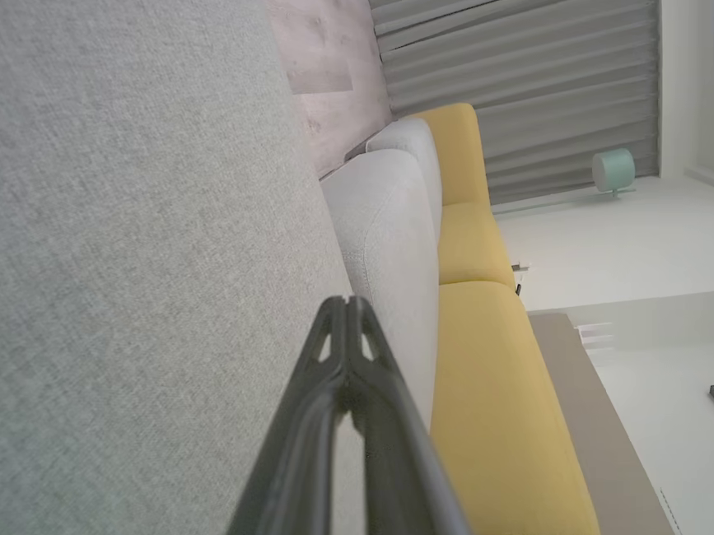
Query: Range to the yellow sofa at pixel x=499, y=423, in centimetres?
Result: 98.3 centimetres
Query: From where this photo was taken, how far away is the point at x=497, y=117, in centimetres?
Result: 334.8 centimetres
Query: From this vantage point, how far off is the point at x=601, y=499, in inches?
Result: 41.7 inches
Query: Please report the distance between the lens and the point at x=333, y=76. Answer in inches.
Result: 72.6 inches
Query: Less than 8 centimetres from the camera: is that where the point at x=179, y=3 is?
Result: no
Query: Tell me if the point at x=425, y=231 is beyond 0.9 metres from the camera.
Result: yes
